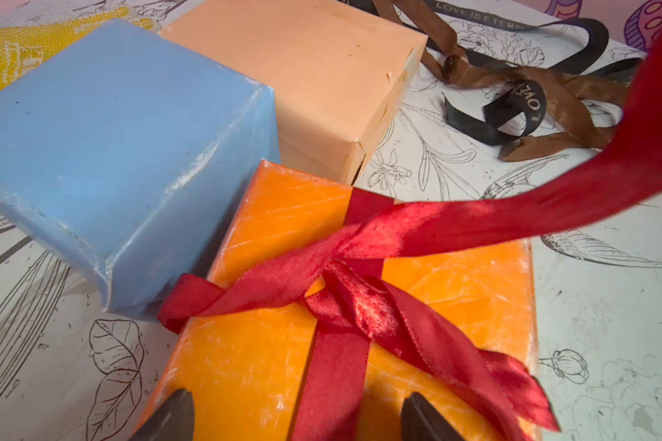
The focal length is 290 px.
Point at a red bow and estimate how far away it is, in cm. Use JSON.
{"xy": [437, 228], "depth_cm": 10.1}
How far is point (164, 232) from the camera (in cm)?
13.6
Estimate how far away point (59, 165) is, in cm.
13.7
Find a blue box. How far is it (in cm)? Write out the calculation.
Location: (114, 151)
Edge pixels: (36, 239), (196, 53)
Apparent span = sqrt((196 - 36)^2 + (239 - 53)^2) = 245 px
True span: about 12.9 cm
Depth = focal length * true span / apparent span = 290 * 12.9 / 245 = 15.3 cm
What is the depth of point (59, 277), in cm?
19.5
